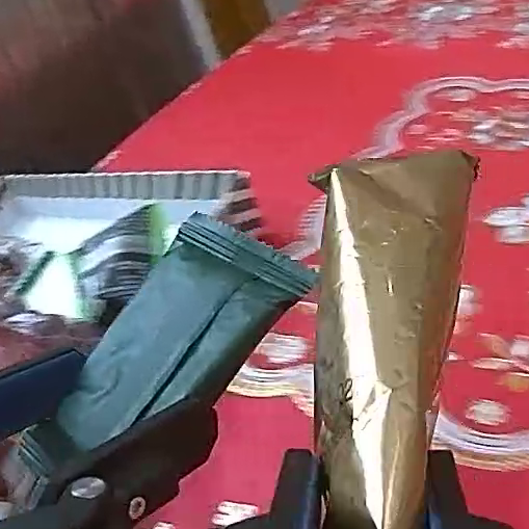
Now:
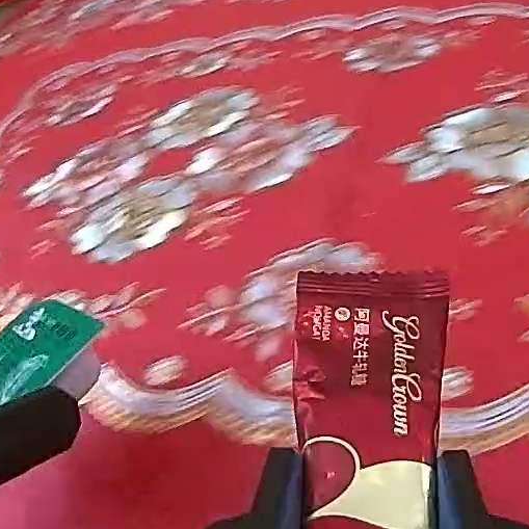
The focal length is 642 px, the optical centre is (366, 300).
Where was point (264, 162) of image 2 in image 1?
out of view
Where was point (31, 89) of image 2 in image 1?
[415, 91]
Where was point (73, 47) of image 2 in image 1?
[447, 54]
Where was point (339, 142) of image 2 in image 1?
out of view
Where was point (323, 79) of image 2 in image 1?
out of view
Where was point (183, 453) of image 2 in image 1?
out of view
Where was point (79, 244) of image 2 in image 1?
out of view
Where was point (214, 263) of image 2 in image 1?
out of view
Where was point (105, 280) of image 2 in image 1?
out of view
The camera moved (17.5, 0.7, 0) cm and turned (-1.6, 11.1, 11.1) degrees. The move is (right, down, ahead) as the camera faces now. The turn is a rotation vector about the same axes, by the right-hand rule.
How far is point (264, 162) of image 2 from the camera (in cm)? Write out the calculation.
In image 1: out of view, so can't triangulate
Depth by eye ≈ 27.7 cm
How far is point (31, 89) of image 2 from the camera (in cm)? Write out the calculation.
In image 1: (415, 91)
Lens distortion: too large to triangulate
Depth by eye ≈ 41.4 cm
